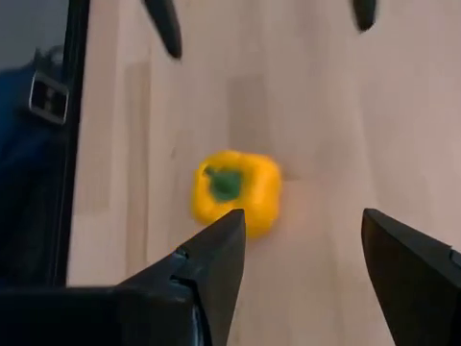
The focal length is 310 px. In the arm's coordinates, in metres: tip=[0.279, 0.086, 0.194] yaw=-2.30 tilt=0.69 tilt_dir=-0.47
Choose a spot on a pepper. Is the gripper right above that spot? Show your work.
Pepper: at (238, 177)
Where the gripper would land: (332, 255)
Error right in the image ≈ -0.070 m
Error up in the image ≈ 0.058 m
Image right, in the arm's axes = (cos(yaw), sin(yaw)) = (cos(-2.30), sin(-2.30)) = (-0.666, -0.746)
Image up, in the arm's axes = (-sin(yaw), cos(yaw)) = (0.746, -0.666)
Move = error right × image right + error up × image up = -0.070 × (-0.666, -0.746) + 0.058 × (0.746, -0.666) = (0.090, 0.014) m
Target = tip + move = (0.279, 0.086) + (0.090, 0.014) = (0.369, 0.100) m
Distance to move = √(0.090² + 0.014²) = 0.091 m
Lined up (within 0.02 m)? 0.091 ≥ 0.02, so no
